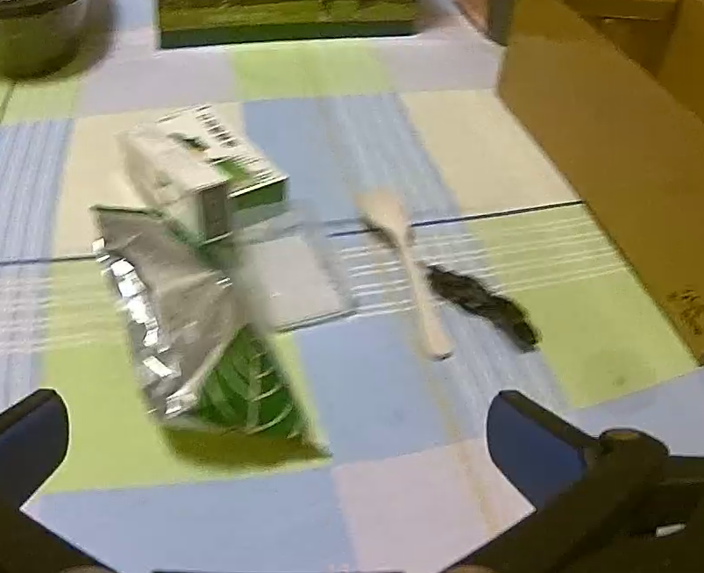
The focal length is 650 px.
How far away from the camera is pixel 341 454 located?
1.099 feet

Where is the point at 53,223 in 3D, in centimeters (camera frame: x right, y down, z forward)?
(-21.0, -4.3, 42.6)

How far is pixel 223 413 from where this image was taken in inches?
11.93

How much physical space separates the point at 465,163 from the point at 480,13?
267mm

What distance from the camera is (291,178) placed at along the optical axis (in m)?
0.49

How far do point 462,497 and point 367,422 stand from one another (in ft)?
0.22

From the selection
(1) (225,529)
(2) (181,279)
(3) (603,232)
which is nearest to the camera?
(1) (225,529)

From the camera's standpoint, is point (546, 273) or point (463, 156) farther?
point (463, 156)

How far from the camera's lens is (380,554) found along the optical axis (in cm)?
29.7

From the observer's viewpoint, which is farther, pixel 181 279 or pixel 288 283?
pixel 288 283

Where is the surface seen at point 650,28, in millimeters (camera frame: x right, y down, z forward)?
(318, -259, 596)

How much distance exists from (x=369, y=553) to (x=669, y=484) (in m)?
0.24

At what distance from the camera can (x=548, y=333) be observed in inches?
16.17

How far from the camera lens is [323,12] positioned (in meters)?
0.63

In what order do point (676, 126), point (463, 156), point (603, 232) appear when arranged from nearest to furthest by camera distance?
point (676, 126), point (603, 232), point (463, 156)

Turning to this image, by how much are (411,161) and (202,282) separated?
24.0 cm

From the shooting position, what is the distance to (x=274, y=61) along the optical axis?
61.0cm

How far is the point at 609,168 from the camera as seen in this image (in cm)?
46.3

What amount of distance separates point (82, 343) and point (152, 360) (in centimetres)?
6.3

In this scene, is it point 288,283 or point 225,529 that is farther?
point 288,283

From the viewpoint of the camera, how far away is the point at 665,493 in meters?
0.09

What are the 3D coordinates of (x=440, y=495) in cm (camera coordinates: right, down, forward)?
(4.7, 10.7, 32.3)

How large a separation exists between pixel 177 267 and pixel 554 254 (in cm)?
26.9
